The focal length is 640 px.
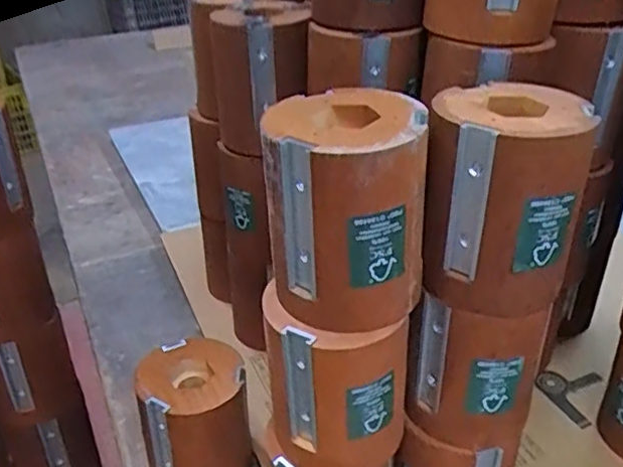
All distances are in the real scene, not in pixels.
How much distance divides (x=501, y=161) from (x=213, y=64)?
304 mm

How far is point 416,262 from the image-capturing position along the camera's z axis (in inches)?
12.62

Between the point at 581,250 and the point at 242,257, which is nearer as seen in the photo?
the point at 581,250

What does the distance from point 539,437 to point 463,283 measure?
0.24 metres

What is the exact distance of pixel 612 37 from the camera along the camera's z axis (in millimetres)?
432

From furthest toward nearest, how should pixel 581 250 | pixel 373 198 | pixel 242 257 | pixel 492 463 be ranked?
pixel 242 257 > pixel 581 250 > pixel 492 463 > pixel 373 198

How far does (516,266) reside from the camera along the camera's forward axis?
0.32 m

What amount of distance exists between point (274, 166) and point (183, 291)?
1.417ft

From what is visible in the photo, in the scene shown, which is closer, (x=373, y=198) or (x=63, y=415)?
(x=373, y=198)

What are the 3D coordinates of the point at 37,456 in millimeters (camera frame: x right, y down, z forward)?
(-272, 221, 628)

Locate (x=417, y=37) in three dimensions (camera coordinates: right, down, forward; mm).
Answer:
(72, -134, 436)

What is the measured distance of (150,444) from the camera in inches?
18.12

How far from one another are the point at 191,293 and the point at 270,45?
0.32 meters

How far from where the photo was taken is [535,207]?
300 mm

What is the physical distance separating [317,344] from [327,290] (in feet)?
0.09

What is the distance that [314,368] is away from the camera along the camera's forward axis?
1.063 ft

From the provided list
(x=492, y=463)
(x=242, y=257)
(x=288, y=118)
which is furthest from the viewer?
(x=242, y=257)

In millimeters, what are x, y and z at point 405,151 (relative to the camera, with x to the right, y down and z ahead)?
(41, -36, 282)

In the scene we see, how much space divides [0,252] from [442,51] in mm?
371

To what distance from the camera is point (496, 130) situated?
291mm

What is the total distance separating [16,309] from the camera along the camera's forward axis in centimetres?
57.0

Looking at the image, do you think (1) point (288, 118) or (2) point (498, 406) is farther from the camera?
(2) point (498, 406)

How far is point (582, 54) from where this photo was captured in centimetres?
42.9
